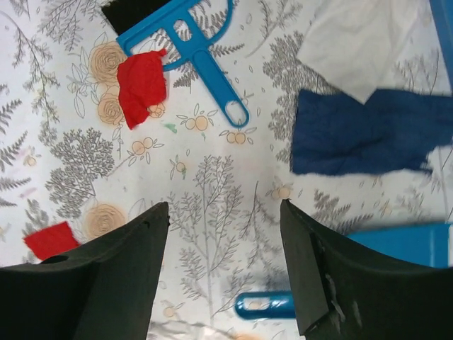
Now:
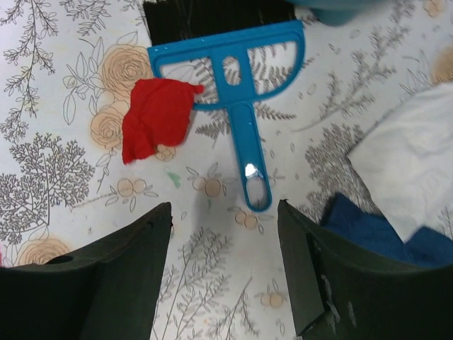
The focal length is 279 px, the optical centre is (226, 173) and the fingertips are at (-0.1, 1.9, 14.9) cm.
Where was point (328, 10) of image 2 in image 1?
out of view
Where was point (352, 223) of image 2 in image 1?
[317, 105]
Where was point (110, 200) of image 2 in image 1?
[131, 161]
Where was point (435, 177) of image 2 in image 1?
[374, 43]
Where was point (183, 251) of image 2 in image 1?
[197, 179]
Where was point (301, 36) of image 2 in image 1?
out of view
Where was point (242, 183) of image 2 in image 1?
[222, 111]
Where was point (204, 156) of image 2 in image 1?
[186, 102]
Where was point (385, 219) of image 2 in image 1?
[344, 93]
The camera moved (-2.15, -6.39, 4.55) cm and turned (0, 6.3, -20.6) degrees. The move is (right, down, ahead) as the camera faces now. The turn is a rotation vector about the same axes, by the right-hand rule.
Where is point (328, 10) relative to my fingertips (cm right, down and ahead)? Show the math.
Same point in image 1: out of view, so can't triangulate
Depth ≈ 18.2 cm
Right of the camera ≈ 6.7 cm
Down from the camera ≈ -10.8 cm
Offset = (right, down, depth) - fingertips = (6.7, -10.8, 18.2) - (-0.1, 1.9, 14.9) = (6.8, -12.7, 3.3) cm
Would the fingertips close on that exact spot? no
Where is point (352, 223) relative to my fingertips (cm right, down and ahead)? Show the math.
Same point in image 1: (317, 105)
Lens distortion: small
Without the rotation = (317, 105) rotated by (0, -6.3, 20.6) degrees = (302, 137)
Shift in y = 137 - 223 = -86 px
Pixels from centre = 137 - 173 = -36 px
Depth = (focal length × move down - pixels from centre × move ahead) / shift = (279 × (-6.39) - (-36) × 4.55) / (-86) = (-1782.81 - (-163.8)) / (-86) = -1619.01 / (-86) = 18.8 cm
Right of the camera = (x - centre x) × depth / focal length = (352 - 226) × 18.8 / 279 = 8.5 cm
Down from the camera = (y - centre y) × depth / focal length = (223 - 173) × 18.8 / 279 = 3.4 cm
Offset = (right, down, depth) - fingertips = (8.5, 3.4, 18.8) - (-0.1, 1.9, 14.9) = (8.6, 1.5, 3.9) cm
Would the fingertips close on that exact spot? no
